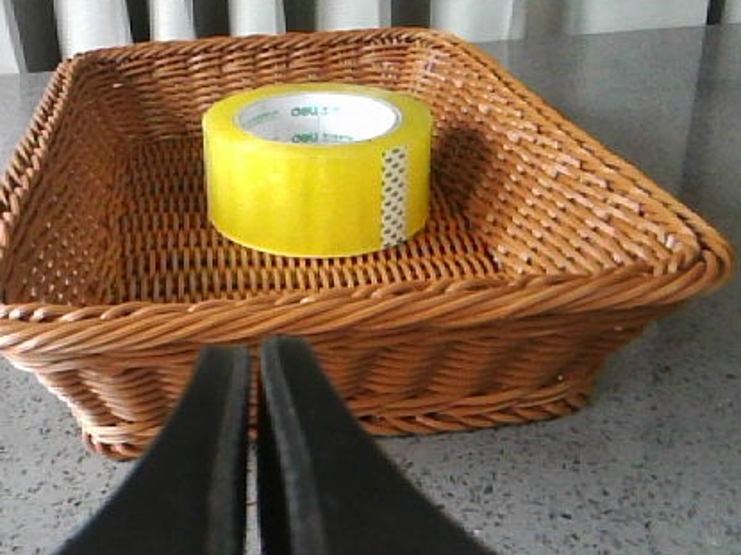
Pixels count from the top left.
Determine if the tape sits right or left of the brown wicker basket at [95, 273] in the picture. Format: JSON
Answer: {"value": "right"}
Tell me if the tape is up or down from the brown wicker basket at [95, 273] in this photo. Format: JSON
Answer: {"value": "up"}
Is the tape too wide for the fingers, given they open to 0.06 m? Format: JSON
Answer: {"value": true}
